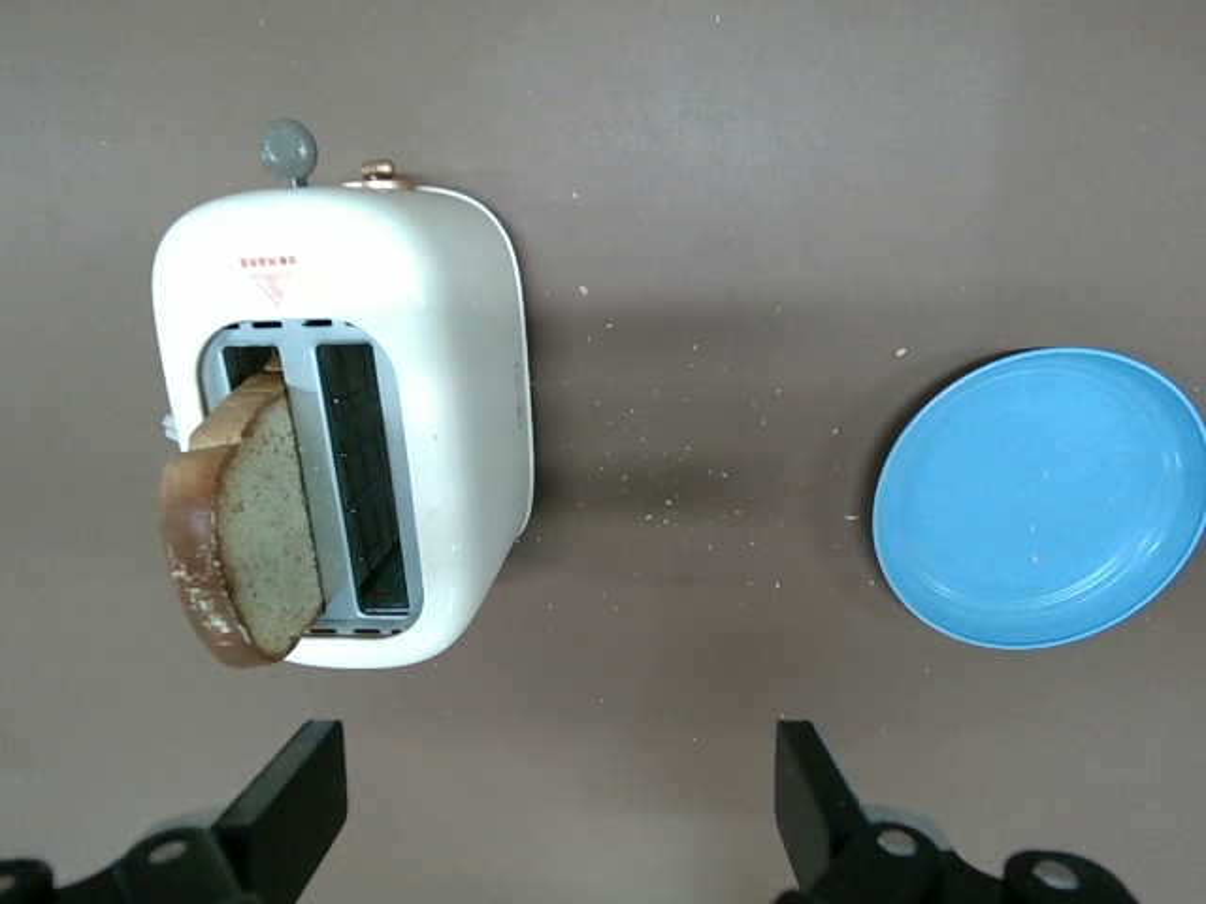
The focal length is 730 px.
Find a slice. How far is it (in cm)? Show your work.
Position in the image: (232, 494)
Endpoints: (215, 409), (260, 663)
Size in the image = sqrt((260 - 215)^2 + (663 - 409)^2) = 258 px
Physical size ≈ 10.1 cm
Distance = focal length * physical size / size in the image = 730 * 10.1 / 258 = 28.6 cm
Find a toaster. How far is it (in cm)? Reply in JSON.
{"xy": [374, 281], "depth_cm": 29.1}
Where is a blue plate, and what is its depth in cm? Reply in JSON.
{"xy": [1041, 494], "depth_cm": 45.9}
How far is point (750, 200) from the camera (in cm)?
42.2
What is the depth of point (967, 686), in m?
0.515
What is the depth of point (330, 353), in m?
0.317
